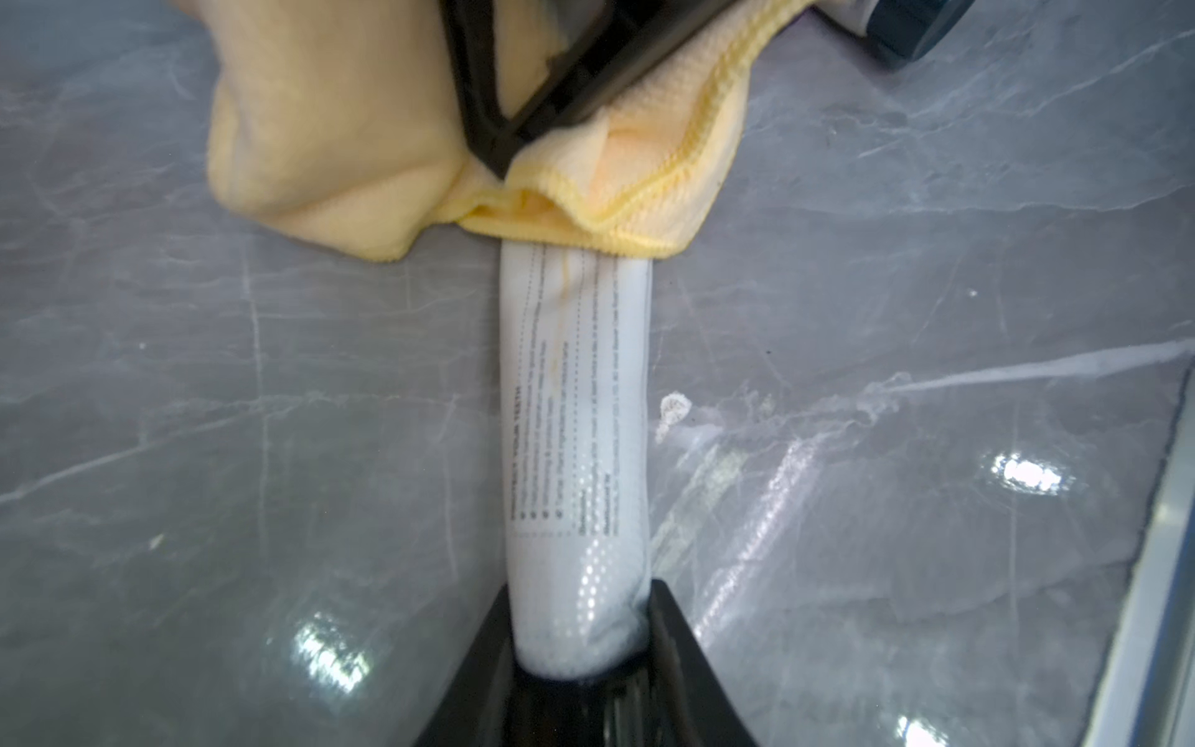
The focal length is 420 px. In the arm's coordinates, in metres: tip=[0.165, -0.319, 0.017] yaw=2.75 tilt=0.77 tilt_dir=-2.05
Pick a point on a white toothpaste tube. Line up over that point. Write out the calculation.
White toothpaste tube: pixel (577, 421)
Where the gripper would land: (585, 603)
Offset right in the image: about -0.003 m
Offset up in the image: about 0.037 m
Image right, in the arm's axes = (cos(yaw), sin(yaw)) = (cos(2.75), sin(2.75)) = (-0.924, 0.382)
Image up, in the arm's axes = (-sin(yaw), cos(yaw)) = (-0.382, -0.924)
Move = offset right * image right + offset up * image up = -0.003 * (-0.924, 0.382) + 0.037 * (-0.382, -0.924) = (-0.011, -0.035) m
Goal = tip + move = (0.165, -0.319) + (-0.011, -0.035) = (0.154, -0.354) m
Distance to move = sqrt((-0.011)^2 + (-0.035)^2) = 0.037 m
Lined up already (within 0.02 m)? 0.037 >= 0.02, so no
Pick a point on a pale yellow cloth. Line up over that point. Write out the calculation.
Pale yellow cloth: pixel (337, 147)
Where the gripper would land: (585, 603)
Offset right in the image: about -0.054 m
Offset up in the image: about 0.087 m
Image right, in the arm's axes = (cos(yaw), sin(yaw)) = (cos(2.75), sin(2.75)) = (-0.924, 0.382)
Image up, in the arm's axes = (-sin(yaw), cos(yaw)) = (-0.382, -0.924)
Move = offset right * image right + offset up * image up = -0.054 * (-0.924, 0.382) + 0.087 * (-0.382, -0.924) = (0.017, -0.101) m
Goal = tip + move = (0.165, -0.319) + (0.017, -0.101) = (0.182, -0.420) m
Distance to move = sqrt(0.017^2 + (-0.101)^2) = 0.102 m
Lined up already (within 0.02 m)? 0.102 >= 0.02, so no
